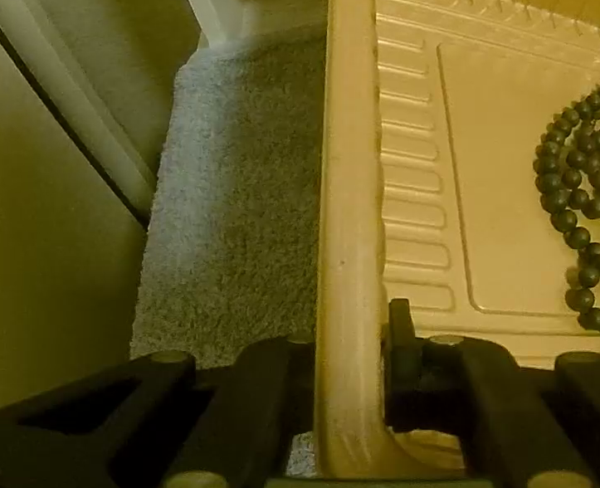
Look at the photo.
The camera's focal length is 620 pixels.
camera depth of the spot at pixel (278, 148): 0.31 m
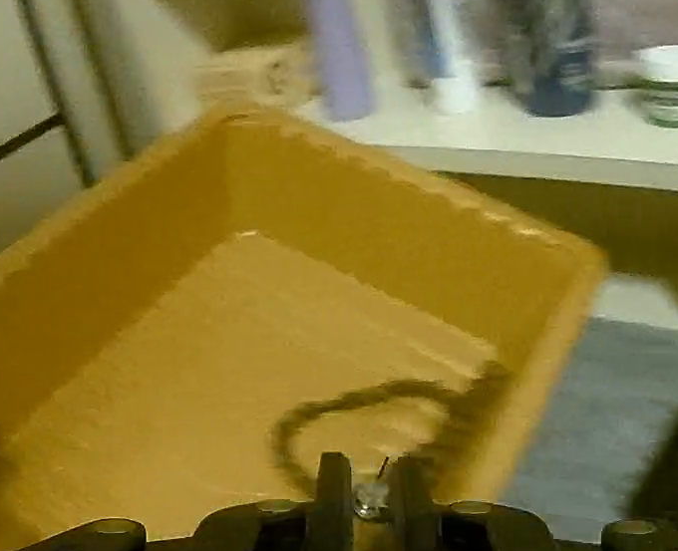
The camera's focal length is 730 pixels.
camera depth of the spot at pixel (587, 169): 0.31 m
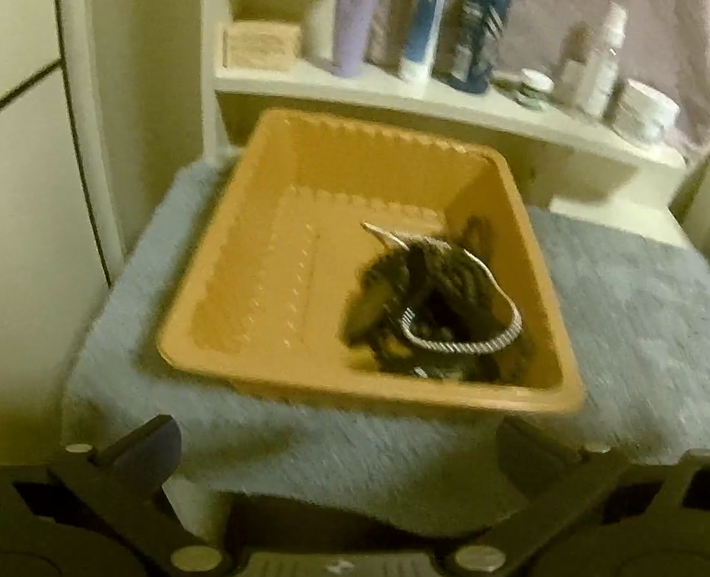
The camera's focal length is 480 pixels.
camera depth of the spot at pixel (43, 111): 0.38 m
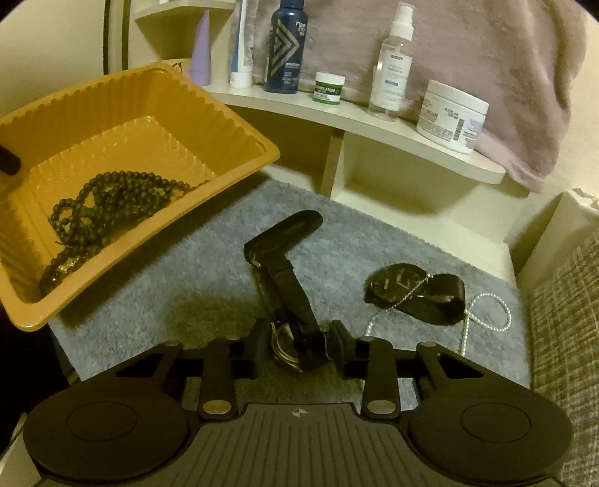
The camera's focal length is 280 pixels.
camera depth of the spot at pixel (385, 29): 0.21 m
